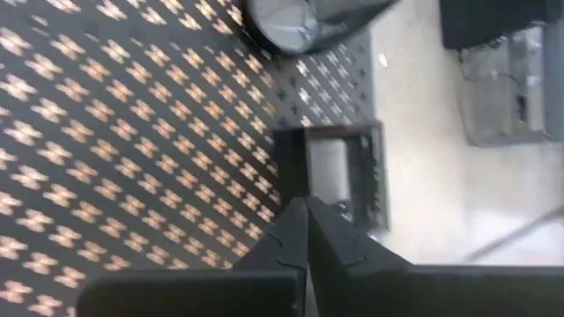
Q1. How much larger is the depth of the plate at (300, 18) than that of pixel (63, 153)? Tell me briefly.
A1. 0.044 m more distance.

Q2. How far off is pixel (22, 110) from whoever took this picture? Tell me briefly.
A2. The camera is 0.101 m from pixel (22, 110).

Q3. Say how far pixel (22, 110) is from the plate at (300, 18). Tell me briefly.
A3. Roughly 0.128 m.

Q4. Is the camera closer to pixel (210, 146) than to pixel (502, 223)?
A4. yes

Q5. What is the Euclidean distance between pixel (442, 127) and pixel (502, 223)? Tell me briefly.
A5. Best guess: 1.282 m.

Q6. I want to know how far pixel (48, 99) is from the camera. Tell me briefly.
A6. The depth is 0.105 m.

Q7. Need depth of pixel (230, 91) from the camera. Tell me briefly.
A7. Depth: 0.143 m.

Q8. What's the distance to pixel (442, 127) from the camera position? Tell me briefly.
A8. Somewhere near 2.026 m.

